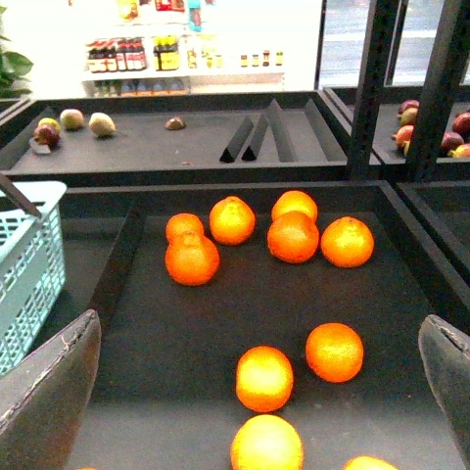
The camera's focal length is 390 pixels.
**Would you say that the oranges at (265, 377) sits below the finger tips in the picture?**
yes

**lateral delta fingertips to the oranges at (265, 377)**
right: 1.5 inches

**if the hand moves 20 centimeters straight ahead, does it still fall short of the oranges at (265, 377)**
yes

